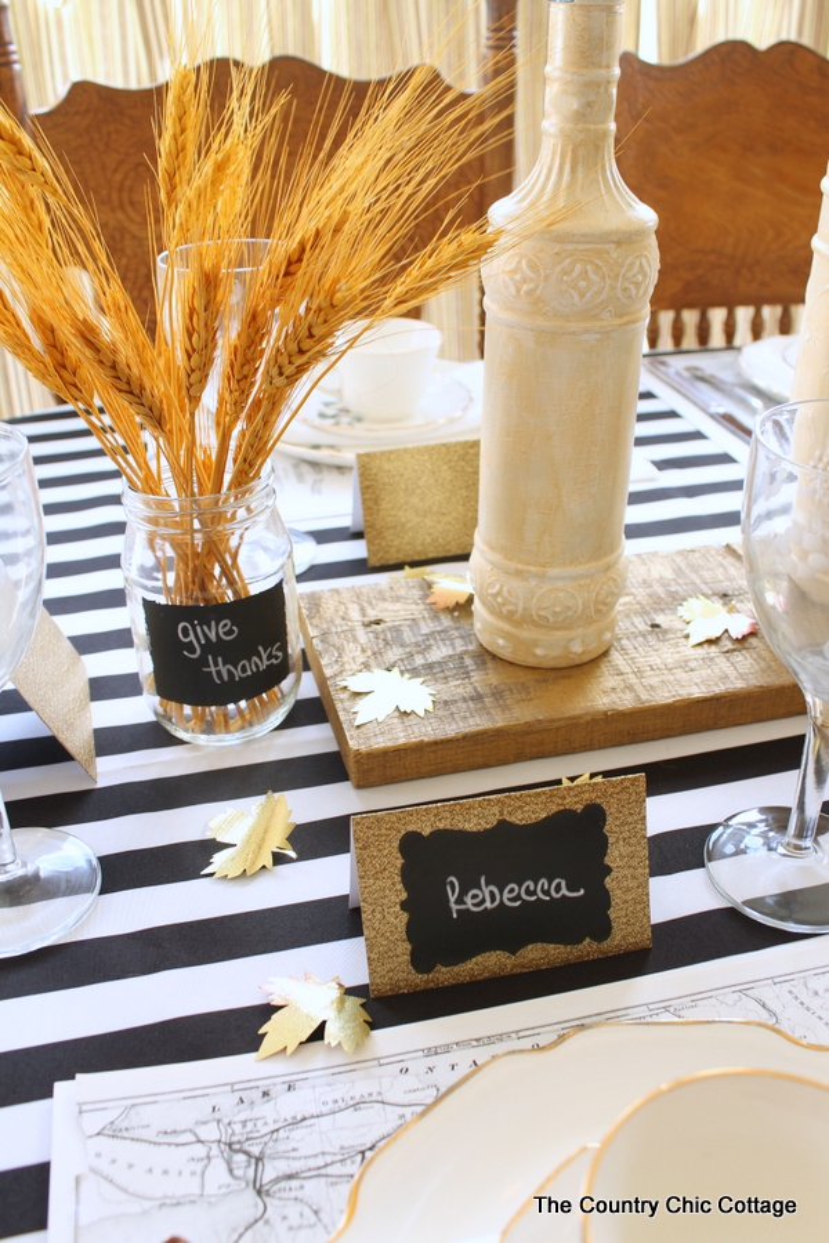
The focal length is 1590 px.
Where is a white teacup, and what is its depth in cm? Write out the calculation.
Position in the image: (388, 369)
Edge pixels: (357, 412), (424, 322)
Span in pixels = sqrt((424 - 357)^2 + (412 - 322)^2) = 112 px
Actual span ≈ 7.3 cm
Distance from the camera = focal length * actual span / span in pixels = 1590 * 7.3 / 112 = 103.6 cm
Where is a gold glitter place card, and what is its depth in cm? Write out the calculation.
Position in the image: (503, 884)
Edge pixels: (362, 914), (647, 851)
Span in pixels = sqrt((647 - 362)^2 + (914 - 851)^2) = 292 px
Actual span ≈ 12.1 cm
Distance from the camera = focal length * actual span / span in pixels = 1590 * 12.1 / 292 = 65.9 cm
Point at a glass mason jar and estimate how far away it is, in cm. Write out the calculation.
Position in the image: (213, 612)
Edge pixels: (199, 499), (230, 742)
Span in pixels = sqrt((230 - 199)^2 + (742 - 499)^2) = 245 px
Actual span ≈ 11.7 cm
Distance from the camera = focal length * actual span / span in pixels = 1590 * 11.7 / 245 = 75.9 cm
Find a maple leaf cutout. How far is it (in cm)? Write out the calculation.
Position in the image: (311, 1015)
Edge pixels: (260, 1028), (366, 1014)
Span in pixels = sqrt((366 - 260)^2 + (1028 - 1014)^2) = 107 px
Actual span ≈ 4.4 cm
Distance from the camera = focal length * actual span / span in pixels = 1590 * 4.4 / 107 = 65.4 cm
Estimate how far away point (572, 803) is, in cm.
66.3
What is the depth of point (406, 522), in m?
0.946
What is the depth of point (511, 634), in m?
0.805
